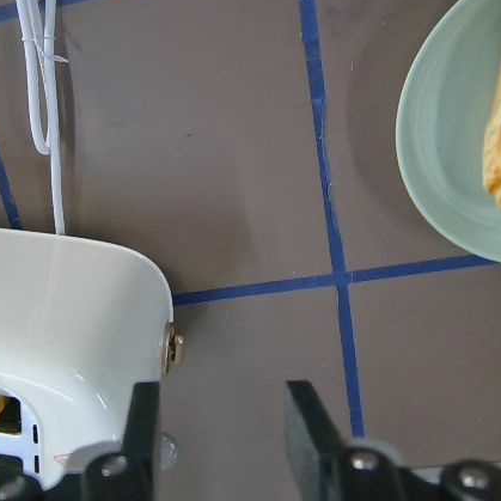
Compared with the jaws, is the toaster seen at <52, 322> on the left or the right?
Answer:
left
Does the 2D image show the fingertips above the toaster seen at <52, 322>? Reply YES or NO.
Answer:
NO
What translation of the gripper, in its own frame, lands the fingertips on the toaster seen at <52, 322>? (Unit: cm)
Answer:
left by 8.8cm; down by 2.0cm; forward by 16.4cm
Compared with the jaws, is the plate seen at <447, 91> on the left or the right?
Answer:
right
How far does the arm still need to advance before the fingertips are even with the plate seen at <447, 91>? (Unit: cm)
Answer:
20.8cm
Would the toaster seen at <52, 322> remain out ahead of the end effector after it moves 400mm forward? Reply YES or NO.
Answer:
NO
